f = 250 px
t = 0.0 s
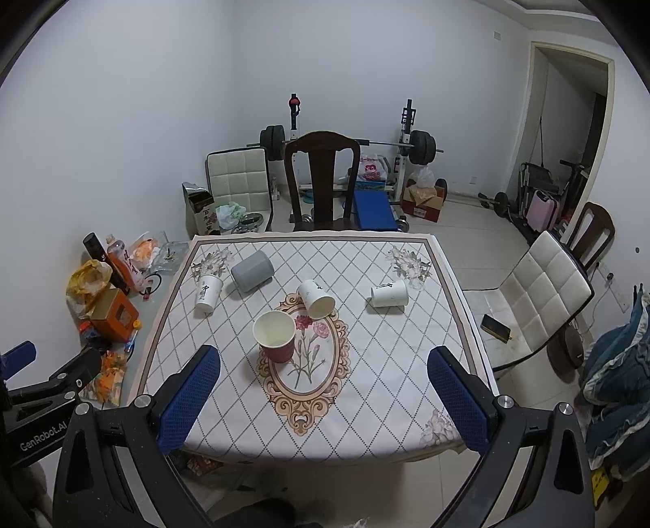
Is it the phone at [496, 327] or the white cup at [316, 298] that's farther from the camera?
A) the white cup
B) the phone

B) the phone

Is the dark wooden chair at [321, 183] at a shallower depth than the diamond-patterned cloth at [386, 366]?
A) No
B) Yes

A) No

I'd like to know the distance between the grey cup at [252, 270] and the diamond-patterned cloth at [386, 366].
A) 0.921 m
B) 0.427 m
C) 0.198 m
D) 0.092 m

B) 0.427 m

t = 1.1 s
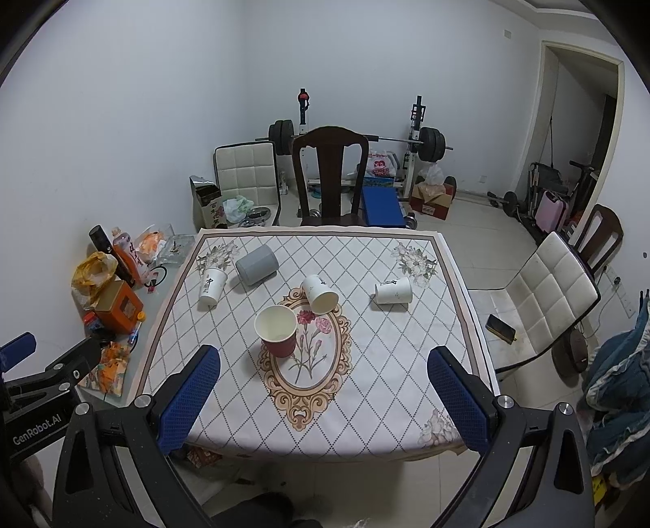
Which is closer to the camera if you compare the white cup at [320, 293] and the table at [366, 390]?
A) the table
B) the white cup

A) the table

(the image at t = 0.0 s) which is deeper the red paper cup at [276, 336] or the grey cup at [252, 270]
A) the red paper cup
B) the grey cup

B) the grey cup

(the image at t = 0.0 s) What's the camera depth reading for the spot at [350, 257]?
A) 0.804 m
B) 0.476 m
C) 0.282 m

A) 0.804 m

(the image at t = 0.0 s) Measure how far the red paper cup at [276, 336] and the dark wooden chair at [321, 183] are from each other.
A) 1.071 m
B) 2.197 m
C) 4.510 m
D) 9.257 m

A) 1.071 m

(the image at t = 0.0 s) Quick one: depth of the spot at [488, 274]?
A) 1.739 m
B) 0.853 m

A) 1.739 m

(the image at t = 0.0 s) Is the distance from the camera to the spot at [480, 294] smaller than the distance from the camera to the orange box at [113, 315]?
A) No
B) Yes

A) No

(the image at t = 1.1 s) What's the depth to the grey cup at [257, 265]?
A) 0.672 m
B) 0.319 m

A) 0.672 m

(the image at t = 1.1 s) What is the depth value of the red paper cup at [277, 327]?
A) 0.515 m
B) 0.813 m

A) 0.515 m

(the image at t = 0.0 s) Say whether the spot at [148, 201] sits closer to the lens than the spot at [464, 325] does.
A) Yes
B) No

B) No

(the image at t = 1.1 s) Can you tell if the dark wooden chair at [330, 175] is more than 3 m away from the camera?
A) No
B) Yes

A) No

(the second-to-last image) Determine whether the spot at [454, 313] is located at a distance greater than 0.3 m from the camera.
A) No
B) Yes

B) Yes

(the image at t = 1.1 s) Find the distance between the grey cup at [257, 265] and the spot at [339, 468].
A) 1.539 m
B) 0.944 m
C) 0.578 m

B) 0.944 m

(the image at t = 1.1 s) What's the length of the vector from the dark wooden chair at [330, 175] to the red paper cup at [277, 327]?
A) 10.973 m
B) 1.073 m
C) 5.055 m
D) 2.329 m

B) 1.073 m

